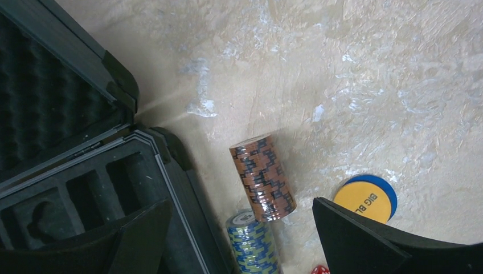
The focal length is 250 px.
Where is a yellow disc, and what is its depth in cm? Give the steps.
Position in the image: (361, 197)
Opposite edges: (341, 188), (391, 210)
Size in pixels = √((391 − 341)² + (210 − 188)²) = 55 px
True size ≈ 4.5 cm
Distance from the camera = focal length × true size / size in pixels = 250 × 4.5 / 55 = 20.5 cm
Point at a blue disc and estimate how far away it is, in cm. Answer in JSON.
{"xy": [368, 178], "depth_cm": 21.7}
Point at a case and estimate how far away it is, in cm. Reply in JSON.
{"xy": [91, 166], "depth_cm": 22.6}
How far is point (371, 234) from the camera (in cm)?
8.2
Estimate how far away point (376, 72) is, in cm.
20.6
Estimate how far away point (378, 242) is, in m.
0.076
